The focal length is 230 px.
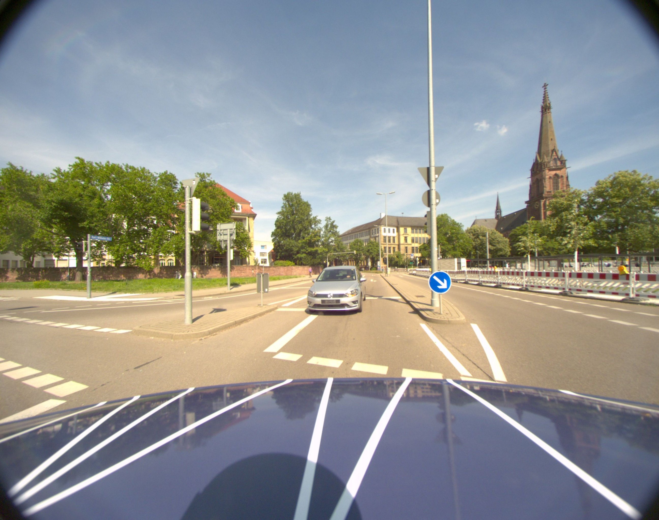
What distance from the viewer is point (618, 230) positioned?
1923 inches

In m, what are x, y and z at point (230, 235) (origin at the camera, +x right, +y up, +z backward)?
(-7.67, 2.06, -17.74)

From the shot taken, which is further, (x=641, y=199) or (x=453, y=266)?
(x=641, y=199)

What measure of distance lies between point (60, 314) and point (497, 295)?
1880 centimetres

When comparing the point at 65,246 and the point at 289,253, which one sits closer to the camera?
the point at 65,246

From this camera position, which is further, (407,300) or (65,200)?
(65,200)

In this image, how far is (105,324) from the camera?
7.25 metres

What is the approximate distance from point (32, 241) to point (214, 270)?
22.7 metres

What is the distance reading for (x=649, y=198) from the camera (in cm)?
4356

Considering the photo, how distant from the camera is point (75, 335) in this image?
587cm

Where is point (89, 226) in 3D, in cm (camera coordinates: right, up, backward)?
(-2270, 341, -2173)

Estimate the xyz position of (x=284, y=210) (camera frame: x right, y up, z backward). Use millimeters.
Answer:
(-11771, 13291, -59319)

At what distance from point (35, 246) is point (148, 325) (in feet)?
143

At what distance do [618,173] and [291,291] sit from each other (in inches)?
2790

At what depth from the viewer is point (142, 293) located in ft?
49.6

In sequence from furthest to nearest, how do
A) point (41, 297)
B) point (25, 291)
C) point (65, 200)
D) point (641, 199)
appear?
point (641, 199) > point (65, 200) > point (25, 291) > point (41, 297)

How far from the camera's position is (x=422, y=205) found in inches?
296

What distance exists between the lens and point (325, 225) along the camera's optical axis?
63.8m

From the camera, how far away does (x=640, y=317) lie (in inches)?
260

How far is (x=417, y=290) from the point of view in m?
13.0

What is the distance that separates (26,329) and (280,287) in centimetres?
1646

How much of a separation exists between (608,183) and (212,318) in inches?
2948

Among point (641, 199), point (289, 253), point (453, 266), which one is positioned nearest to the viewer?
point (453, 266)
